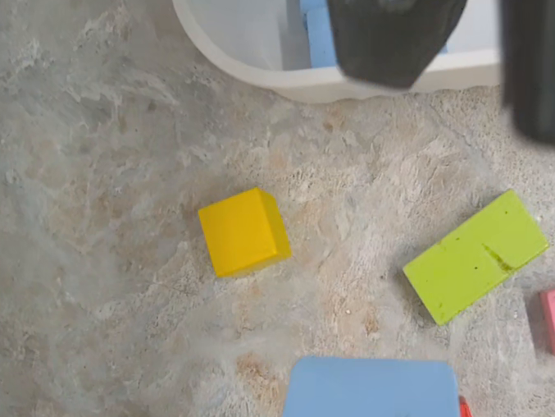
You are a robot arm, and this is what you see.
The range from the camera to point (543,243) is 0.222 m.
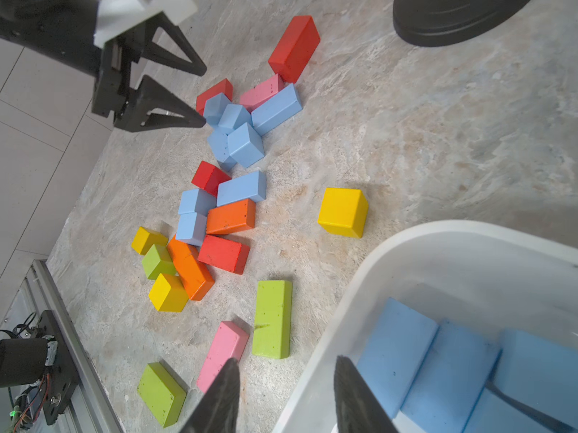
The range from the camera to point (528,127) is 0.176 m.
